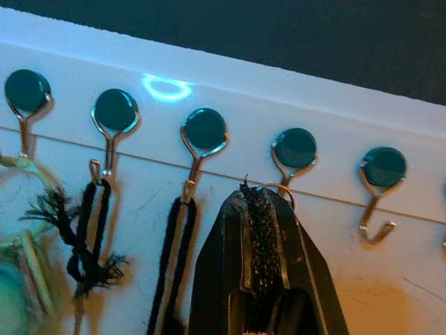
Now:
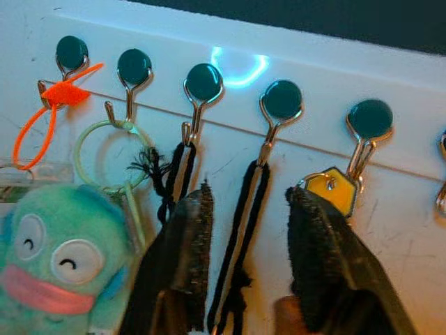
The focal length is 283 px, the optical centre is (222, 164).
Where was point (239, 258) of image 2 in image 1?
[169, 305]
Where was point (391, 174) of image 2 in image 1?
[318, 202]
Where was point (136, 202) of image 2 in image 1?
[41, 253]
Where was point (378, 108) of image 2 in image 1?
[303, 137]
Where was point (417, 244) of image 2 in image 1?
[345, 269]
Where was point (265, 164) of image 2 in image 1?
[190, 201]
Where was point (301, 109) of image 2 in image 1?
[226, 139]
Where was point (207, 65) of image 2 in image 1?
[119, 91]
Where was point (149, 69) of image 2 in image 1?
[47, 94]
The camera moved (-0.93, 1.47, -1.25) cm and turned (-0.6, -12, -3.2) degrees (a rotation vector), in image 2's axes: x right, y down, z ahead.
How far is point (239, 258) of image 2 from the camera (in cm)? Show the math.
Same point in image 1: (169, 305)
Lens distortion: small
With the camera's turn undone = (169, 305) rotated by (0.6, 12, 3.2) degrees = (221, 297)
Shift in y = 297 - 258 = 39 px
Pixels from centre = 297 - 164 = 133 px
Depth = (focal length · move down - pixels from centre · move ahead) / shift = (283 · 1.47 - 133 · (-1.25)) / 39 = (416.01 - (-166.25)) / 39 = 582.26 / 39 = 14.9 cm
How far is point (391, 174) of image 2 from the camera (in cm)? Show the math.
Same point in image 1: (318, 202)
Lens distortion: small
With the camera's turn undone = (318, 202) rotated by (0.6, 12, 3.2) degrees = (387, 210)
Shift in y = 210 - 174 = 36 px
Pixels from centre = 210 - 164 = 46 px
Depth = (focal length · move down - pixels from centre · move ahead) / shift = (283 · 1.47 - 46 · (-1.25)) / 36 = (416.01 - (-57.5)) / 36 = 473.51 / 36 = 13.2 cm
